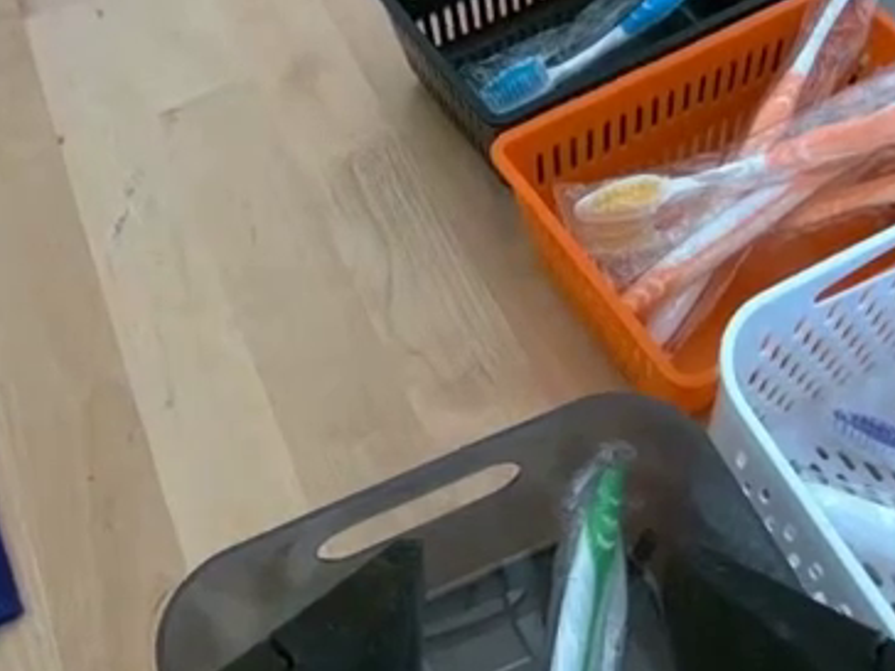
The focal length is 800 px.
Are the jaws located left of the orange bin seen at x=670, y=111 in this frame? Reply YES or NO.
YES.
The blue toothbrush seen at x=527, y=77 is fixed in place; which horizontal direction should the orange bin seen at x=670, y=111 be shifted to reach it?
Left.
Does forward motion of 0.1 m put the gripper's fingertips on the near side of the point level with the blue toothbrush seen at x=527, y=77? Reply YES or NO.
YES.
